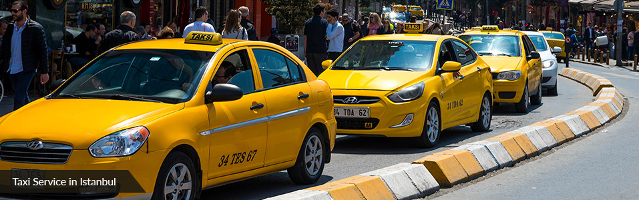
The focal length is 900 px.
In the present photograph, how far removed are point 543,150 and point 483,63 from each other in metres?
2.23

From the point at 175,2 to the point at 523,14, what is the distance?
4324 centimetres

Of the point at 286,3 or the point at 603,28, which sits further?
the point at 603,28

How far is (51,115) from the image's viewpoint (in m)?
5.95

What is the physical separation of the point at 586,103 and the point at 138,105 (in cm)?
1316

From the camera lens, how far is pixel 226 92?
6.45 m

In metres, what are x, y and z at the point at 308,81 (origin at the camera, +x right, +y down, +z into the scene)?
(-0.10, -0.17, 8.03)

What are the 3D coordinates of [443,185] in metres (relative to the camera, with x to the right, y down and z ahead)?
(1.11, 0.77, 8.11)

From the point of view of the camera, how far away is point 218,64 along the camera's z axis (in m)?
6.90

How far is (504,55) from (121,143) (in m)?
11.5

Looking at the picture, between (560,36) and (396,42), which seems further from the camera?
(560,36)

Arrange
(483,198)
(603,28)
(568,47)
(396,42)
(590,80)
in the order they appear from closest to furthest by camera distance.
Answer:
(483,198) < (396,42) < (590,80) < (568,47) < (603,28)

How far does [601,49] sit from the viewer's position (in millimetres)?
43500

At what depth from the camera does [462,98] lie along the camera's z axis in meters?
11.4

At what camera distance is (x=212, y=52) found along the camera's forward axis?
6973 millimetres

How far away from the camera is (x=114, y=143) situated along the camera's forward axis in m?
5.61

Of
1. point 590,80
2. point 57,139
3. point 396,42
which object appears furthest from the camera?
point 590,80

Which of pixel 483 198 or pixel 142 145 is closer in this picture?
pixel 142 145

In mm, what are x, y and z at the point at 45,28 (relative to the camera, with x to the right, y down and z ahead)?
(-5080, -1329, 16703)

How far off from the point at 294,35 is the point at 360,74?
11977mm

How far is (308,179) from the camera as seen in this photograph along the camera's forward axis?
786 cm

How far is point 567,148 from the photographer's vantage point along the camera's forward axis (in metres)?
11.1

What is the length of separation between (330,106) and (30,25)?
3.83m
